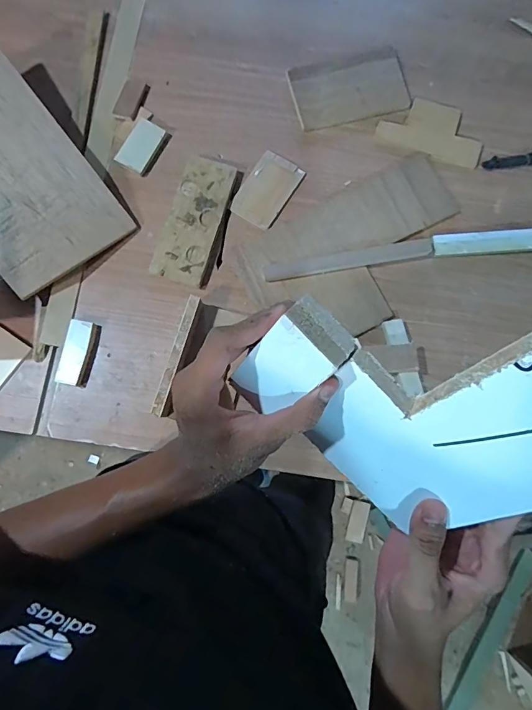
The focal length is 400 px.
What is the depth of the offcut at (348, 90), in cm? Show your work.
Endpoints: (293, 102), (405, 78)
Actual size ≈ 22.3 cm
Size in pixels = √((405 − 293)² + (102 − 78)²) = 115 px
Distance from the camera = focal length × actual size / size in pixels = 400 × 22.3 / 115 = 77.6 cm
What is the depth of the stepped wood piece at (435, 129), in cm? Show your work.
Endpoints: (378, 122), (480, 156)
Actual size ≈ 20.7 cm
Size in pixels = √((480 − 378)² + (156 − 122)²) = 108 px
Distance from the camera = focal length × actual size / size in pixels = 400 × 20.7 / 108 = 76.7 cm
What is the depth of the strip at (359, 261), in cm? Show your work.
Endpoints: (264, 275), (432, 246)
Actual size ≈ 31.1 cm
Size in pixels = √((432 − 264)² + (275 − 246)²) = 170 px
Distance from the camera = focal length × actual size / size in pixels = 400 × 31.1 / 170 = 73.2 cm
